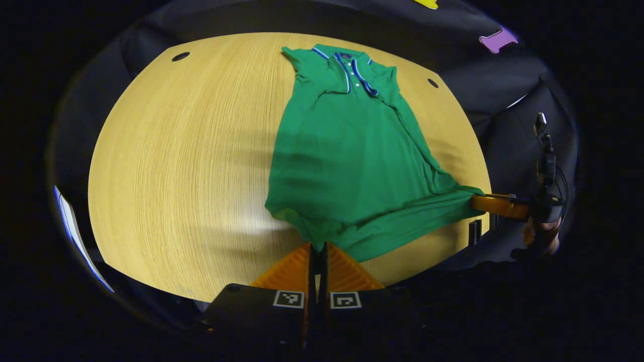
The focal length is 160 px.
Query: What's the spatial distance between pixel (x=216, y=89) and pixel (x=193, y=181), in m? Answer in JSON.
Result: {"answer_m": 0.195}
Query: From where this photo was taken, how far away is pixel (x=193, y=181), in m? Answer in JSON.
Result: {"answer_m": 0.175}
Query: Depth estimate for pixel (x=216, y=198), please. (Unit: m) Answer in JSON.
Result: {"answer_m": 0.179}
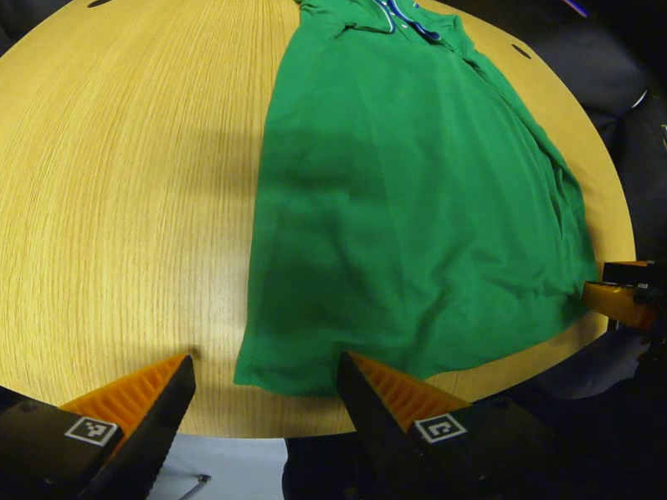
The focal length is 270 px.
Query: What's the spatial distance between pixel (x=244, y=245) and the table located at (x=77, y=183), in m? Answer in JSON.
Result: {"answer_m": 0.129}
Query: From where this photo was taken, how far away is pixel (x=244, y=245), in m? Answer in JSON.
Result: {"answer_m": 0.136}
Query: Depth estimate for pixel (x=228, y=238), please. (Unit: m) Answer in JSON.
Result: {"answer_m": 0.134}
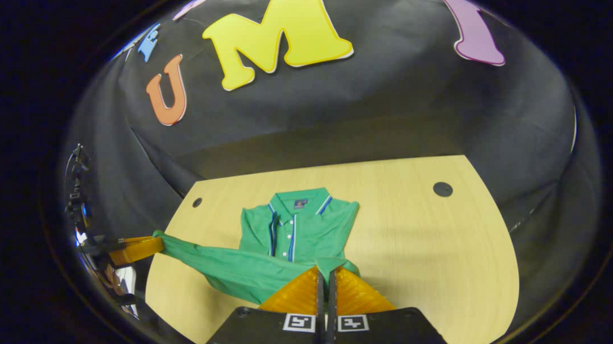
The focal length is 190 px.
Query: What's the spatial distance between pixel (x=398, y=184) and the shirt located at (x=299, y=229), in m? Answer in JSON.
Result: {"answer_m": 0.285}
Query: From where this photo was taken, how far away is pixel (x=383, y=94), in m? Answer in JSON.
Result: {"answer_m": 0.328}
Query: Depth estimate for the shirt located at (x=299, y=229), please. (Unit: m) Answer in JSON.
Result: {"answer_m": 0.403}
